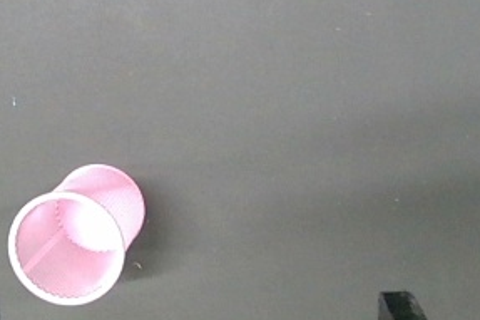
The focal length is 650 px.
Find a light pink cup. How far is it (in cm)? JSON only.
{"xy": [69, 238], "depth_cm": 58.9}
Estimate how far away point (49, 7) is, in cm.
56.8
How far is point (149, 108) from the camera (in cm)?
57.3
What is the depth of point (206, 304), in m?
0.595
